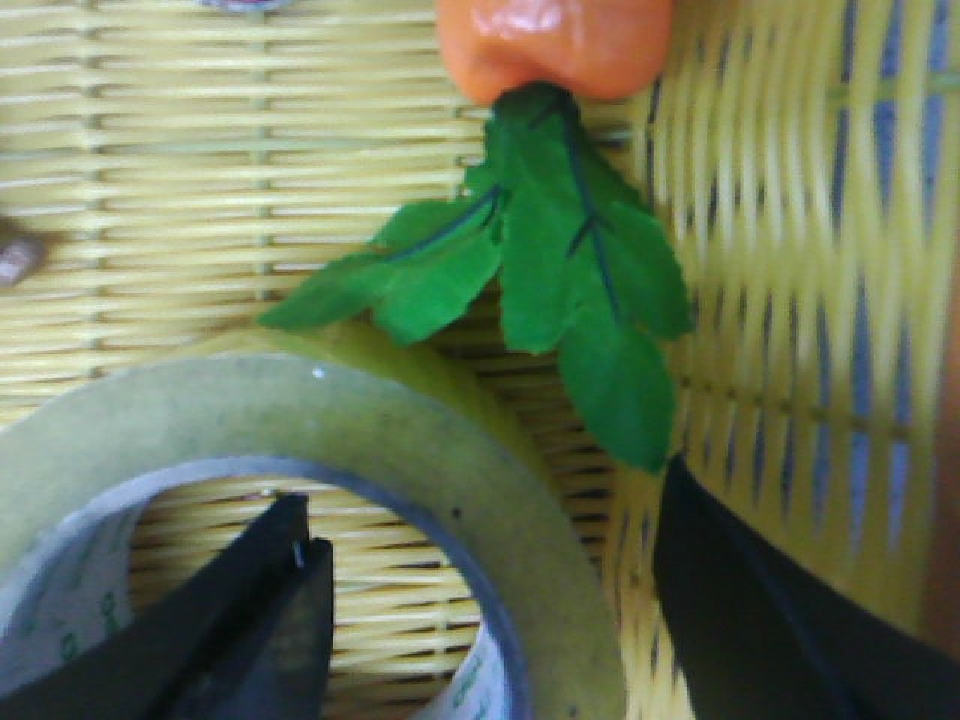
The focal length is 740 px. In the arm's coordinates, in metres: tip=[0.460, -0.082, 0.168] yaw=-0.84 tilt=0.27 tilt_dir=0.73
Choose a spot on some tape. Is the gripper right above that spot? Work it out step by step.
Tape: pixel (335, 405)
Going straight down, the gripper lands at: (494, 545)
Offset right in the image ≈ -0.022 m
Offset up in the image ≈ 0.024 m
Image right, in the arm's axes = (cos(yaw), sin(yaw)) = (cos(-0.84), sin(-0.84)) = (0.667, -0.745)
Image up, in the arm's axes = (-sin(yaw), cos(yaw)) = (0.745, 0.667)
Move = offset right × image right + offset up × image up = -0.022 × (0.667, -0.745) + 0.024 × (0.745, 0.667) = (0.003, 0.032) m
Goal = tip + move = (0.460, -0.082) + (0.003, 0.032) = (0.463, -0.050) m
Distance to move = √(0.003² + 0.032²) = 0.032 m
Lined up (within 0.02 m)? 0.032 ≥ 0.02, so no
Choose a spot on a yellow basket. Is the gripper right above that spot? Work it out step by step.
Yellow basket: pixel (198, 153)
Going straight down, the gripper lands at: (494, 545)
Offset right in the image ≈ -0.058 m
Offset up in the image ≈ 0.068 m
Image right, in the arm's axes = (cos(yaw), sin(yaw)) = (cos(-0.84), sin(-0.84)) = (0.667, -0.745)
Image up, in the arm's axes = (-sin(yaw), cos(yaw)) = (0.745, 0.667)
Move = offset right × image right + offset up × image up = -0.058 × (0.667, -0.745) + 0.068 × (0.745, 0.667) = (0.012, 0.089) m
Goal = tip + move = (0.460, -0.082) + (0.012, 0.089) = (0.472, 0.007) m
Distance to move = √(0.012² + 0.089²) = 0.090 m
Lined up (within 0.02 m)? 0.090 ≥ 0.02, so no
